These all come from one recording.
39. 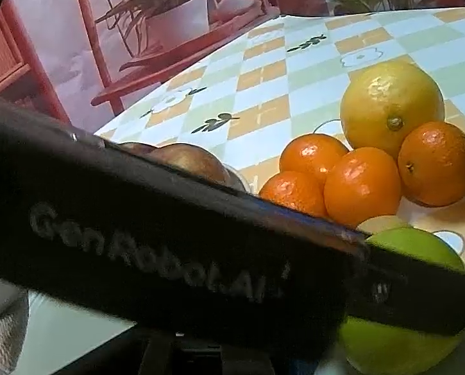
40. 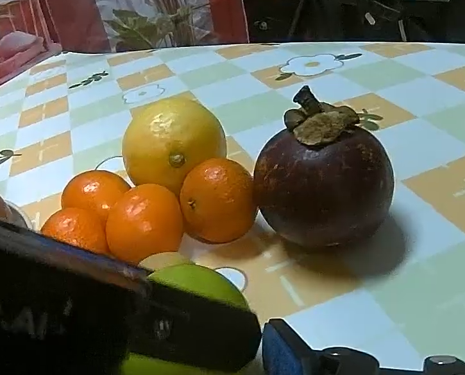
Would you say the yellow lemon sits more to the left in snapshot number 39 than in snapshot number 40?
no
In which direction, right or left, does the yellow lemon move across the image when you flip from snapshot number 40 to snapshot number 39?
right
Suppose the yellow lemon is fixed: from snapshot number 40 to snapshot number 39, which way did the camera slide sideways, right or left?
left
